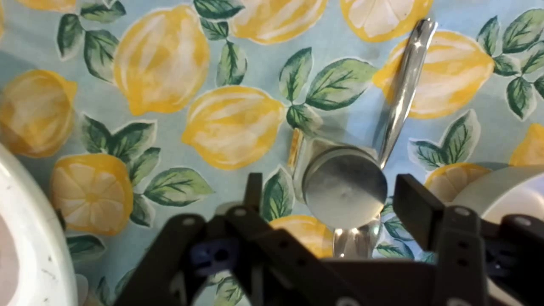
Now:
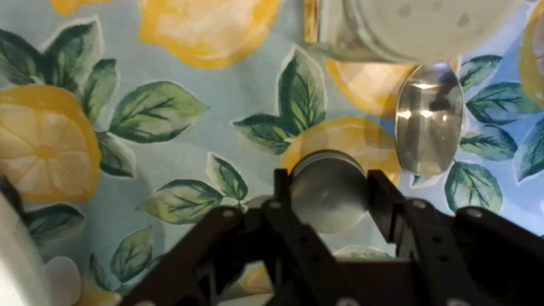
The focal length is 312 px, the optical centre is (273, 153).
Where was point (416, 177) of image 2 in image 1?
hidden
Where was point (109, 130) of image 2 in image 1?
[143, 193]
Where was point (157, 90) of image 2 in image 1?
[183, 173]
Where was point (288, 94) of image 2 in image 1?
[270, 194]
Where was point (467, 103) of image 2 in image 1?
[384, 223]
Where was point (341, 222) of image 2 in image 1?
hidden
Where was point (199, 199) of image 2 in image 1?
hidden
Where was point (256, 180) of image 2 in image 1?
hidden
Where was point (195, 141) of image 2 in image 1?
[200, 211]
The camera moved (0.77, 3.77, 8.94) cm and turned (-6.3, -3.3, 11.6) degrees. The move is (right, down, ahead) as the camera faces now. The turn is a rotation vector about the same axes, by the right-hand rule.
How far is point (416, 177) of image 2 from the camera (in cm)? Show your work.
Match in image 1: hidden, so can't triangulate
Estimated depth ≈ 19.6 cm
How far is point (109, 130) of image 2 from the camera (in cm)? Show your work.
Match in image 1: (143, 193)
Lens distortion: small
Corrected for the turn = (143, 193) rotated by (6.3, 3.3, -11.6) degrees = (172, 181)
Parallax in x = 172 - 109 = 63 px
Pixels from centre = 172 - 273 = -101 px
Depth = (focal length · move right - pixels from centre · move ahead) / parallax = (312 · 0.77 - (-101) · 8.94) / 63 = (240.24 - (-902.94)) / 63 = 1143.18 / 63 = 18.1 cm
